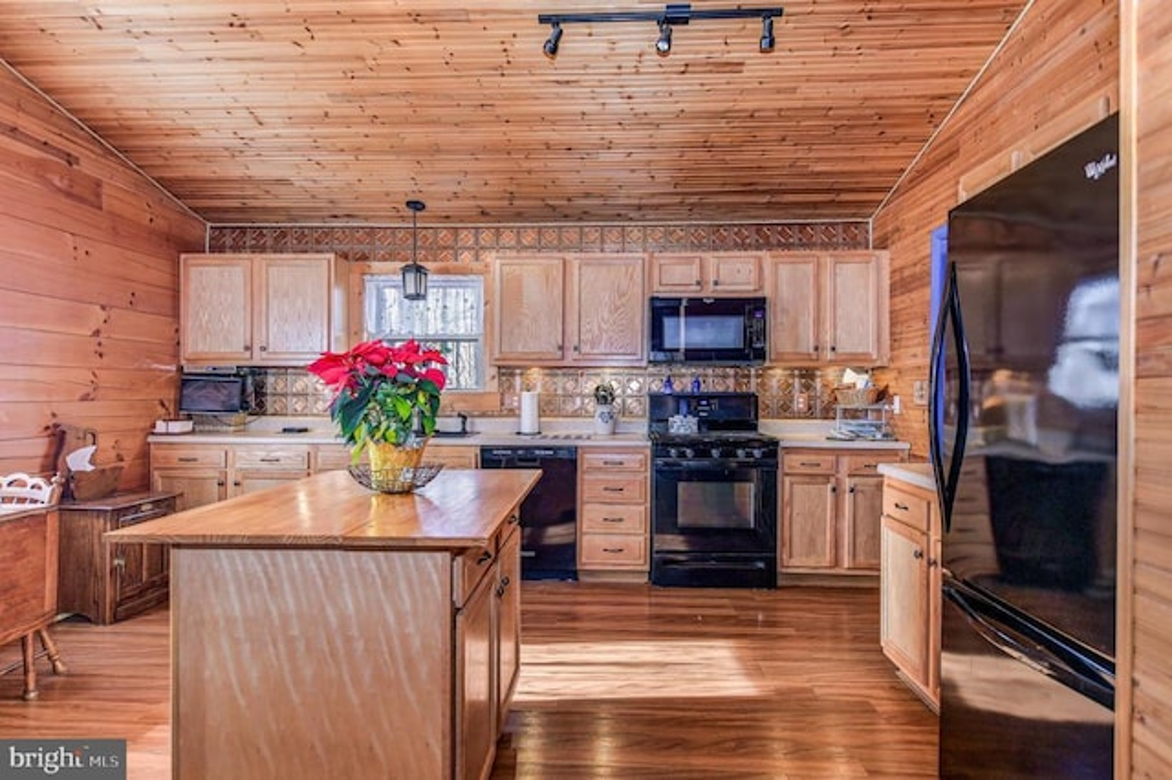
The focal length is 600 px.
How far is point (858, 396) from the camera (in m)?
4.371
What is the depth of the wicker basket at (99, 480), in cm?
343.6
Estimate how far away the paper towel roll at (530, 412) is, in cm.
441.8
